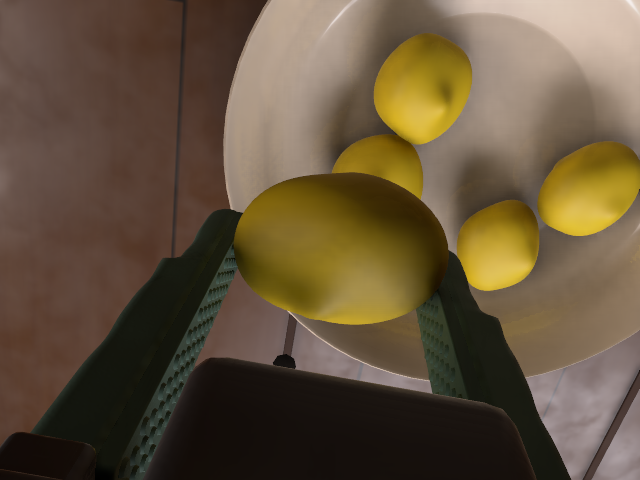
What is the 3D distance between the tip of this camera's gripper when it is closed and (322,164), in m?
0.145

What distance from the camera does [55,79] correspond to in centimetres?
30.5

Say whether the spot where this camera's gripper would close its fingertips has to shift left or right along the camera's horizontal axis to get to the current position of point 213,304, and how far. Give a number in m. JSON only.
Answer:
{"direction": "left", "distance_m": 0.030}

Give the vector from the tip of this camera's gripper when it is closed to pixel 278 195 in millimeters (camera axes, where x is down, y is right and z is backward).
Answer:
(-15, -14, 38)

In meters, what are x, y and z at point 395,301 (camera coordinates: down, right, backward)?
(0.016, 0.019, -0.133)

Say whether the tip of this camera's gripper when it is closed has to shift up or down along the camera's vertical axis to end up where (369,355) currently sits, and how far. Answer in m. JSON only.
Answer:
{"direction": "down", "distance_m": 0.064}

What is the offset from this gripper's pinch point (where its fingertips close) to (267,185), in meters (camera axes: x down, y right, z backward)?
(-0.034, -0.033, -0.124)

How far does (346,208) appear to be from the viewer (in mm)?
123

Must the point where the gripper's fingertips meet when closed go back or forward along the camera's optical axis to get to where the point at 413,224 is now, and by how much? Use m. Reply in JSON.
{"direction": "back", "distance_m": 0.043}

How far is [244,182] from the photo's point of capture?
27.6cm

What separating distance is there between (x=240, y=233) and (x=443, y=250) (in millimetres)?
52

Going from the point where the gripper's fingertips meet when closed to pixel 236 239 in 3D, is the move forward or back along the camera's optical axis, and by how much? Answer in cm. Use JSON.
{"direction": "back", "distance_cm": 2.7}

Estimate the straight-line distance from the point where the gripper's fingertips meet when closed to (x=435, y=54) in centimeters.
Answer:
13.1

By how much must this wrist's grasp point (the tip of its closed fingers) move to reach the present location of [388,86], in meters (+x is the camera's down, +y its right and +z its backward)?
(-0.078, 0.029, -0.086)

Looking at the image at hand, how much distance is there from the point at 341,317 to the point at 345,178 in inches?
1.45

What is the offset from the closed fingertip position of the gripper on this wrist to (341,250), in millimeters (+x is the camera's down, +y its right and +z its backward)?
(-2, 1, 46)

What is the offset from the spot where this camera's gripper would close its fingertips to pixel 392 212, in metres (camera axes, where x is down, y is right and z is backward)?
(-0.010, 0.014, 0.044)

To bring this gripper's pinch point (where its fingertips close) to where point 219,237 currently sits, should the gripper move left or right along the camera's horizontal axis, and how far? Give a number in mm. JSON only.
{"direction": "left", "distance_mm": 31}

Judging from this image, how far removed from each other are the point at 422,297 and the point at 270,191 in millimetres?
47

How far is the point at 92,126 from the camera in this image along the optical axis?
1.035 ft
